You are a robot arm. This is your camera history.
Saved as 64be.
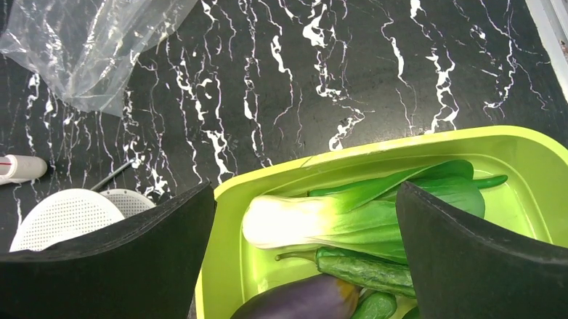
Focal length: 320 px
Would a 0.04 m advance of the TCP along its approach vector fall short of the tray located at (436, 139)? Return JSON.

{"result": true}

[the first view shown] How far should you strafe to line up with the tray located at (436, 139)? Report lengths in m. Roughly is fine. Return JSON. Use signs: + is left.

{"left_m": -0.11}

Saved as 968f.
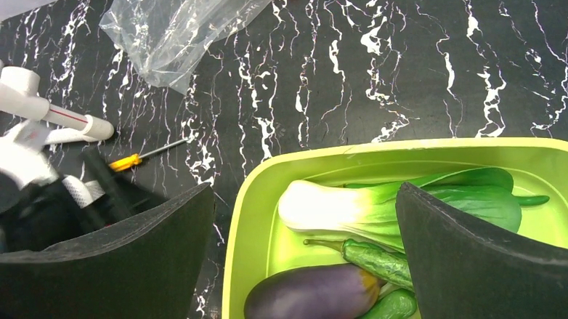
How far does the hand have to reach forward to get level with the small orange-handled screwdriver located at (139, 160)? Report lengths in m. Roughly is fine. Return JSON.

{"result_m": 0.23}

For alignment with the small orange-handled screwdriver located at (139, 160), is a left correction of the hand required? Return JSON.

{"result": true}

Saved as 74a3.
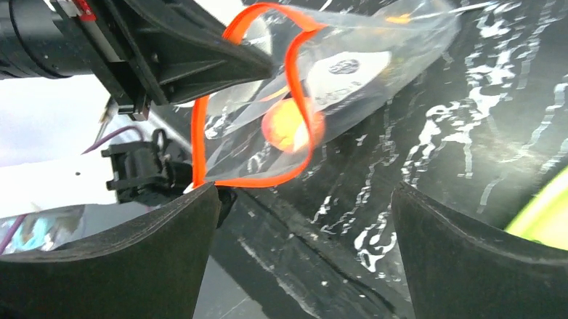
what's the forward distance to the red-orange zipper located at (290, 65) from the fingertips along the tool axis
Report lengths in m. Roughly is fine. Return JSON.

{"result_m": 0.07}

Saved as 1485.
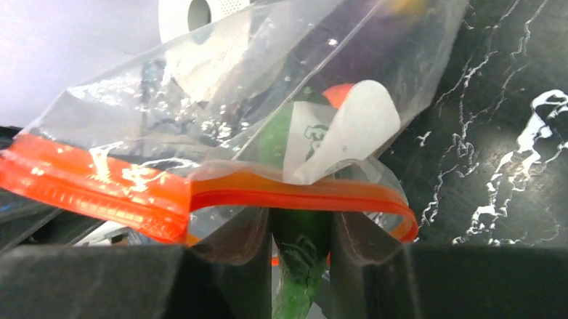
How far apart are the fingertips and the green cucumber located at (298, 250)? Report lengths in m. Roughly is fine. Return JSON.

{"result_m": 0.04}

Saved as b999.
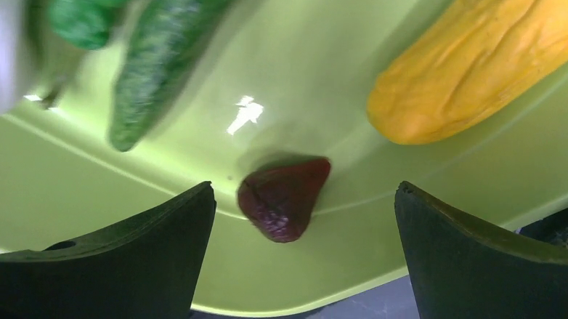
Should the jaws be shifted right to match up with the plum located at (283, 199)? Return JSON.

{"result": false}

